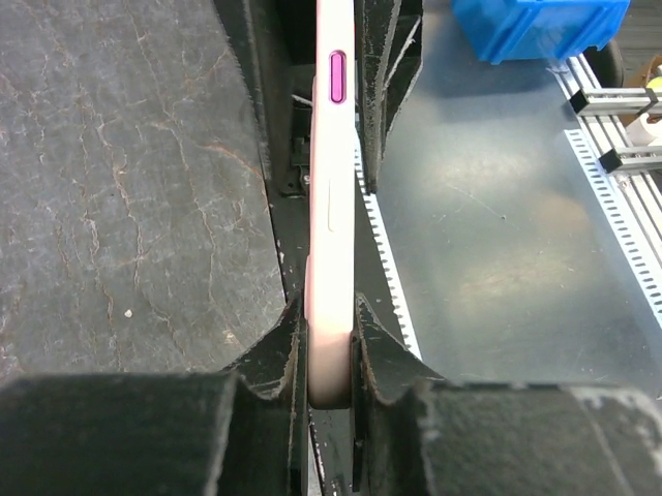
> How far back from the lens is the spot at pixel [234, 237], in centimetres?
About 43.7 cm
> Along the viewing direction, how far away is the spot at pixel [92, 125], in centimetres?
About 44.9 cm
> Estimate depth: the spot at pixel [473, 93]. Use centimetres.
About 60.5 cm
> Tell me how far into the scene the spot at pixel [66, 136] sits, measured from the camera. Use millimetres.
About 437 mm
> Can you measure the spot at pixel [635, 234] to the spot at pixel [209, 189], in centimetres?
About 58.0 cm
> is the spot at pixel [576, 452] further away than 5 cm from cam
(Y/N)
N
